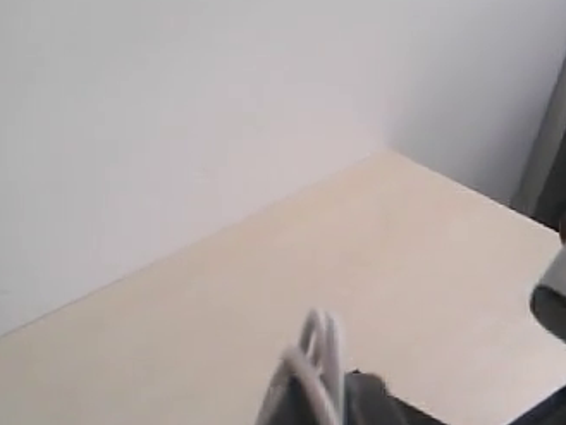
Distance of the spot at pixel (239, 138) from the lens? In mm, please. Approx. 791 millimetres
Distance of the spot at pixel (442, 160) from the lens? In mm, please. Approx. 1192 millimetres
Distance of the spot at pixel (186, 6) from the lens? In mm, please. Approx. 660 millimetres
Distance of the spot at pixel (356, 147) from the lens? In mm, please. Approx. 976 millimetres
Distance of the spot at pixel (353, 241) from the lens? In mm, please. Approx. 863 millimetres
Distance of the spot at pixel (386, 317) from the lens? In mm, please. Approx. 765 millimetres
